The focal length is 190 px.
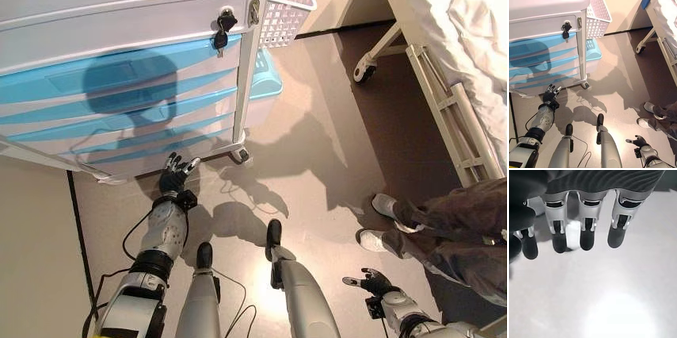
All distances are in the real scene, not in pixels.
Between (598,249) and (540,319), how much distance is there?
0.308 meters

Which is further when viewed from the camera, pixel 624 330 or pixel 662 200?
pixel 662 200

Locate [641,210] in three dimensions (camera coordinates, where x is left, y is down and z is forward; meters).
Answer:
(-0.191, -0.168, 0.796)

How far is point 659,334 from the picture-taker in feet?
1.849

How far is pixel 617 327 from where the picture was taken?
1.825 ft

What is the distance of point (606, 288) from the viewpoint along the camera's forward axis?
611 mm

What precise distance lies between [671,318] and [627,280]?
178 mm

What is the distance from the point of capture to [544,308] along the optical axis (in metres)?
0.552

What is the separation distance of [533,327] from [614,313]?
0.250 metres

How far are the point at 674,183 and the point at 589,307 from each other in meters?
0.673

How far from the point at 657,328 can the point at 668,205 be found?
0.506m

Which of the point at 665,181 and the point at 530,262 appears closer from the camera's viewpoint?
the point at 530,262

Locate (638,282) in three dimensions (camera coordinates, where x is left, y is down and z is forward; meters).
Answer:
(-0.150, 0.096, 0.637)

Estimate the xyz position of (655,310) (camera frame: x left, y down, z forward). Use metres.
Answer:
(-0.196, 0.180, 0.598)

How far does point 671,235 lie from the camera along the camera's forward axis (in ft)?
2.472

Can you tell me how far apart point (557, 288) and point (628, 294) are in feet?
0.757

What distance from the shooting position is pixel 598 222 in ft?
2.403

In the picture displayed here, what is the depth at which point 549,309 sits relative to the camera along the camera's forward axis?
1.814ft

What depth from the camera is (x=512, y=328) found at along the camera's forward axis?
512 millimetres

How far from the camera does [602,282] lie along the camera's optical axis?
2.031 feet

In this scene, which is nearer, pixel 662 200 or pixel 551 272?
pixel 551 272
